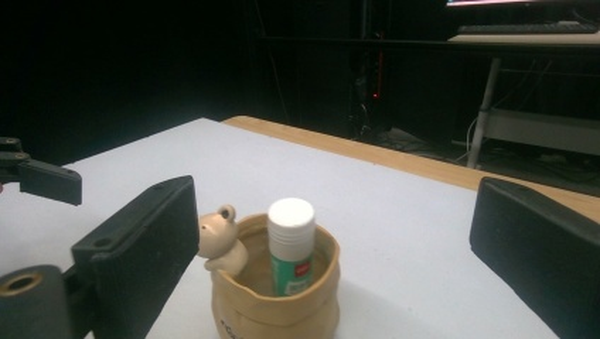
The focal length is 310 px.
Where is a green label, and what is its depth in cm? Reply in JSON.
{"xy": [292, 271], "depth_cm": 17.3}
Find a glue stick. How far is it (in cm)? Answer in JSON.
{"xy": [290, 223], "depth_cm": 15.7}
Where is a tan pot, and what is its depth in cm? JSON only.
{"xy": [255, 315], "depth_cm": 15.9}
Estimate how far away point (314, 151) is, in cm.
48.1
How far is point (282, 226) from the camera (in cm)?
15.7
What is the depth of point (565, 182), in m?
1.543
